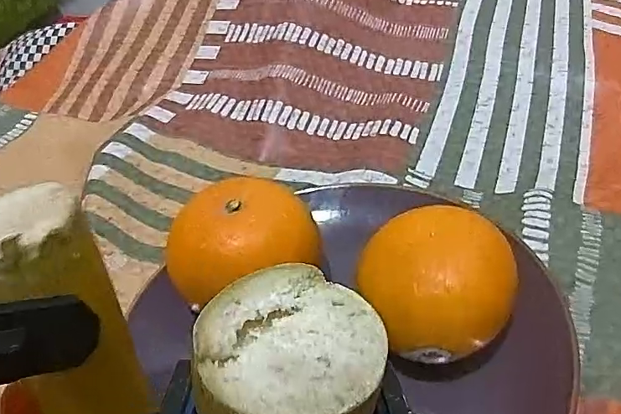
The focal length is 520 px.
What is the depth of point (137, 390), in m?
0.149
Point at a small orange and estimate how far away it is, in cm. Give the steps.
Pixel: (245, 224)
Endpoints: (165, 260), (308, 208)
Span in pixels = √((308 − 165)² + (260 − 208)²) = 152 px
Actual span ≈ 6.5 cm
Distance from the camera = focal length × actual span ÷ span in pixels = 520 × 6.5 ÷ 152 = 22.2 cm
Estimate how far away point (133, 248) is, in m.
0.278
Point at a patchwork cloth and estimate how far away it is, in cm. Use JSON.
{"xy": [561, 73], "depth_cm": 29.9}
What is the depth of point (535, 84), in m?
0.303
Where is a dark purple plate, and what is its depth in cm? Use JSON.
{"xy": [505, 401], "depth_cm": 17.5}
